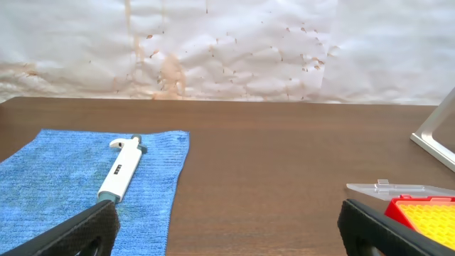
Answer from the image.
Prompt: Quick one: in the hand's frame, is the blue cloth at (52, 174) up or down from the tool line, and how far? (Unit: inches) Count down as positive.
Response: 5.8

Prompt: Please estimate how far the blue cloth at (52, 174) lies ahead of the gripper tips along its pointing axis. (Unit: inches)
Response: 7.8

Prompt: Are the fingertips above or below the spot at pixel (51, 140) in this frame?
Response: below

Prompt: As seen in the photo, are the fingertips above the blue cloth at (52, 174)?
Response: no

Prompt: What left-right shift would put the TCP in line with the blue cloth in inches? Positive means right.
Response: -10.9

